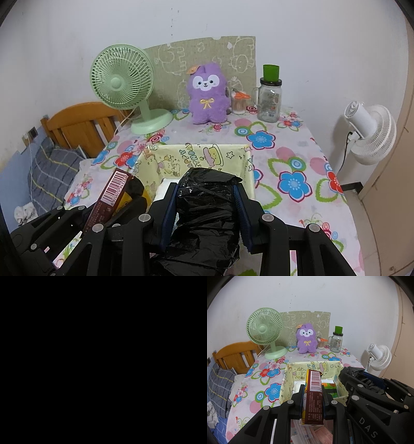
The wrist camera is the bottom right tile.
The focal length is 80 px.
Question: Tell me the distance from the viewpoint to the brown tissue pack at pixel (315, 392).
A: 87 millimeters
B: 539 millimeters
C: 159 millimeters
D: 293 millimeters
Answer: A

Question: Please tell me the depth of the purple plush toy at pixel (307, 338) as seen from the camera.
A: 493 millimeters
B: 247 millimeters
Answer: A

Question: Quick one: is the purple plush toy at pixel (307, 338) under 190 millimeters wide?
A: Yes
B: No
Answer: A

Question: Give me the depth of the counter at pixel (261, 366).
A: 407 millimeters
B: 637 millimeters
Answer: A

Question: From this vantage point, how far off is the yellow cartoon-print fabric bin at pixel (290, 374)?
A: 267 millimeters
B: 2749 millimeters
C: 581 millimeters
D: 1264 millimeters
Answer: A

